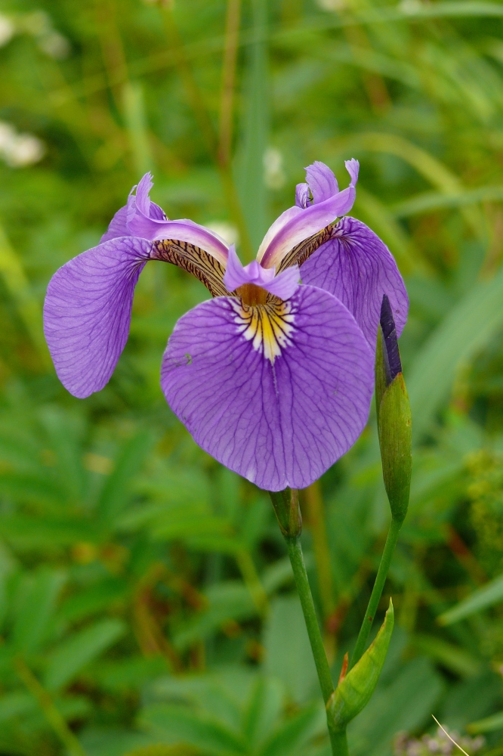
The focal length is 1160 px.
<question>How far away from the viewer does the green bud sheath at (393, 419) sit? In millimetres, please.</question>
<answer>262</answer>
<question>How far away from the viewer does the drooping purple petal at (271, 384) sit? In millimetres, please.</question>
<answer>256</answer>
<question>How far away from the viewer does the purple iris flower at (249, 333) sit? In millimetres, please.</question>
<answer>262</answer>
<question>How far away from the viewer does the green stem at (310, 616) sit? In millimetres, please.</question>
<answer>262</answer>
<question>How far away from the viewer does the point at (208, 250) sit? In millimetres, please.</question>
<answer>282</answer>
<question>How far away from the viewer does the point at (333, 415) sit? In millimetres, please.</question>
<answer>251</answer>
